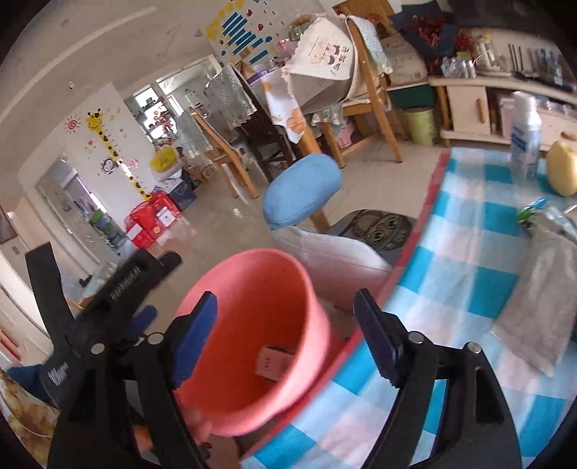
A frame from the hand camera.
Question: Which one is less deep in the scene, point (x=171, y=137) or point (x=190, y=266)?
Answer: Point (x=190, y=266).

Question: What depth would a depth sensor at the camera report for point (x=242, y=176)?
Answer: 1.66 meters.

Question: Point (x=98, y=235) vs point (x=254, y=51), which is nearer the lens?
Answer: Point (x=254, y=51).

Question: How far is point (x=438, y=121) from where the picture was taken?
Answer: 1.02 meters.

